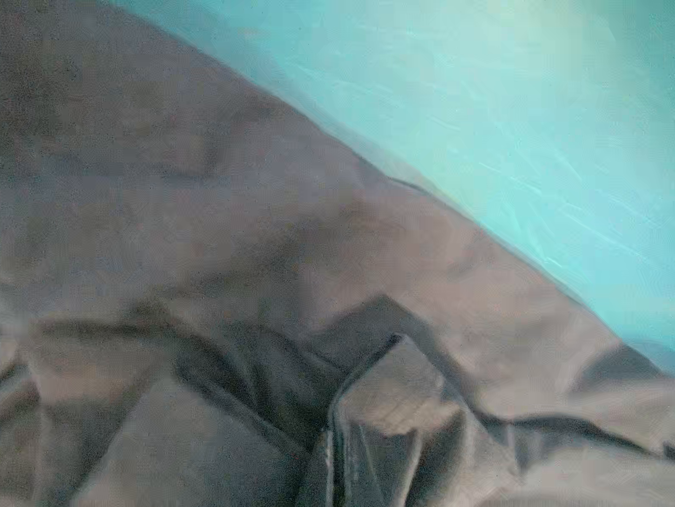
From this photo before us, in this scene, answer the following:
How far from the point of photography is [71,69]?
10.5 cm

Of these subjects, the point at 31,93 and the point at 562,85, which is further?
the point at 562,85

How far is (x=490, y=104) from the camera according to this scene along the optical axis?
152 mm

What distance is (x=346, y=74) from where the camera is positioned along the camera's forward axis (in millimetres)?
133

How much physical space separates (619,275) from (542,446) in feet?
0.368

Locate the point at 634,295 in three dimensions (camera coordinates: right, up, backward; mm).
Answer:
(192, -26, -183)

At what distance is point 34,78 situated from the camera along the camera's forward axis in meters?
0.103

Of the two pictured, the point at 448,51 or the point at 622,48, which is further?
the point at 622,48

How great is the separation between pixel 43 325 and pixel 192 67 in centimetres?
10.6

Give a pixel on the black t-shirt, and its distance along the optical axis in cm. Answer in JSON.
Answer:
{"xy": [196, 263], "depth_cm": 11.4}

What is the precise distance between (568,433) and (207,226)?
212 millimetres

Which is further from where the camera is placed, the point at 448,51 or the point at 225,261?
the point at 448,51

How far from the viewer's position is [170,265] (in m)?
0.111

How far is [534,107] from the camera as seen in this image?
0.520ft

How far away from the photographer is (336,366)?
0.409ft

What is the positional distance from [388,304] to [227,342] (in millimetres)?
73

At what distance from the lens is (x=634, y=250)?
18.2 cm

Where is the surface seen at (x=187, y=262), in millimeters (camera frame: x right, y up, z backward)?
(-60, -4, -112)
